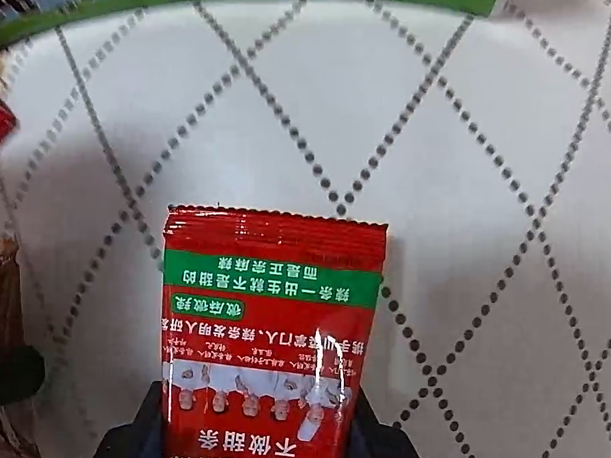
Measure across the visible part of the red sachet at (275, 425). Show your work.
Physical size ≈ 4.8 cm
Opposite edges: (163, 416), (349, 431)
Size in the image = √((349 - 163)² + (431 - 416)²) = 187 px
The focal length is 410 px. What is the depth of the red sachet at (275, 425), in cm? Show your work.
Depth = focal length · physical size / size in the image = 410 · 4.8 / 187 = 10.5 cm
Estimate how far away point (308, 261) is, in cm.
9.6
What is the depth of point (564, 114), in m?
0.113
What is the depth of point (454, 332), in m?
0.119
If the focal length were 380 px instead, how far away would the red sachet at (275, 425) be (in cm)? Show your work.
Depth = focal length · physical size / size in the image = 380 · 4.8 / 187 = 9.8 cm
